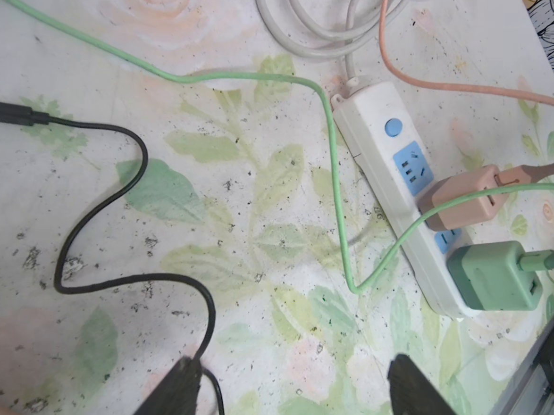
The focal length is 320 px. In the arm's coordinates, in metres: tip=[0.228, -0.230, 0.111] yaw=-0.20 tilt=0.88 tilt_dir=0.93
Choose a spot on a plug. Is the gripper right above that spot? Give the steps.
Plug: pixel (493, 283)
Spot straight below the gripper: (210, 342)
Gap right in the image ≈ 0.179 m
Gap up in the image ≈ 0.031 m
Image right, in the arm's axes = (cos(yaw), sin(yaw)) = (cos(-0.20), sin(-0.20)) = (0.980, -0.199)
Image up, in the arm's axes = (-sin(yaw), cos(yaw)) = (0.199, 0.980)
Move = gap right · image right + gap up · image up = 0.179 · (0.980, -0.199) + 0.031 · (0.199, 0.980) = (0.182, -0.005) m
New position = tip + move = (0.228, -0.230) + (0.182, -0.005) = (0.410, -0.235) m
Length of the move = √(0.182² + (-0.005)²) = 0.182 m
Lined up (within 0.02 m)? 0.182 ≥ 0.02, so no
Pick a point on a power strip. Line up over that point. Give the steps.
Power strip: pixel (371, 116)
Spot straight below the gripper: (210, 342)
Gap right in the image ≈ 0.106 m
Gap up in the image ≈ 0.148 m
Image right, in the arm's axes = (cos(yaw), sin(yaw)) = (cos(-0.20), sin(-0.20)) = (0.980, -0.199)
Image up, in the arm's axes = (-sin(yaw), cos(yaw)) = (0.199, 0.980)
Move = gap right · image right + gap up · image up = 0.106 · (0.980, -0.199) + 0.148 · (0.199, 0.980) = (0.133, 0.124) m
New position = tip + move = (0.228, -0.230) + (0.133, 0.124) = (0.361, -0.106) m
Length of the move = √(0.133² + 0.124²) = 0.182 m
Lined up to begin with (within 0.02 m)? 0.182 ≥ 0.02, so no
